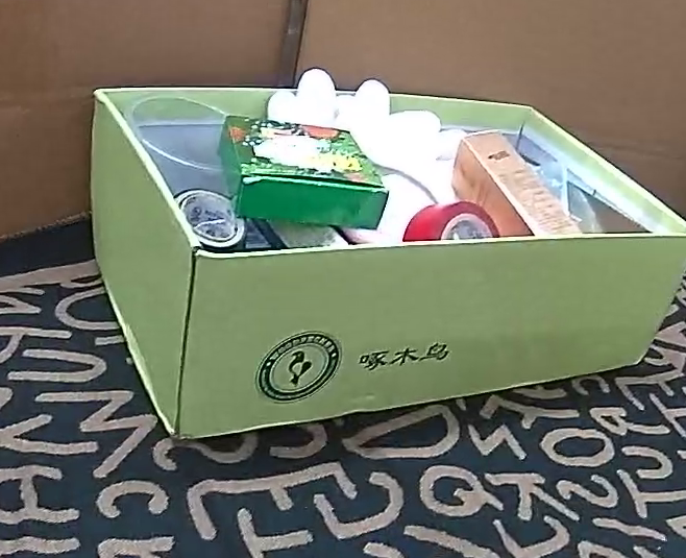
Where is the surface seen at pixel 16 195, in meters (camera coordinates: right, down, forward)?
(-0.177, -0.050, 0.402)

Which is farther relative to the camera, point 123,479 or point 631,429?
point 631,429

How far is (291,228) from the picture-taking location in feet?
1.190

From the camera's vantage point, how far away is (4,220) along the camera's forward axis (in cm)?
40.6

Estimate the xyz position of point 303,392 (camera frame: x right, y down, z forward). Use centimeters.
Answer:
(-1.7, 4.9, 33.4)

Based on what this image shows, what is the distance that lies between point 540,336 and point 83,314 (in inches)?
9.06

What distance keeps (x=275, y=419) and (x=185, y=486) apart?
55 mm

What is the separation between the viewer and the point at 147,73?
0.401m

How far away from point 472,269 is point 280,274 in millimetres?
88

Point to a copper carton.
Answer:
(507, 186)

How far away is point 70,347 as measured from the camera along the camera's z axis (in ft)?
1.174

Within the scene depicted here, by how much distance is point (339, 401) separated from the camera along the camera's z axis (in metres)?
0.346

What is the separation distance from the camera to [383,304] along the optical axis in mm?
323

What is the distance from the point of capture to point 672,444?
0.400 meters

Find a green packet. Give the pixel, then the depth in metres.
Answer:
(298, 170), 0.355 metres

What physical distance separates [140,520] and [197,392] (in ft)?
0.193

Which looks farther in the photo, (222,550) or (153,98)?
(153,98)

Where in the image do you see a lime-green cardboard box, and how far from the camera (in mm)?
(408, 342), 342 mm

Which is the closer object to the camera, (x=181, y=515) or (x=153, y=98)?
(x=181, y=515)

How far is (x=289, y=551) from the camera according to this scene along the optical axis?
280 millimetres

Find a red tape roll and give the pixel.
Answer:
(449,222)
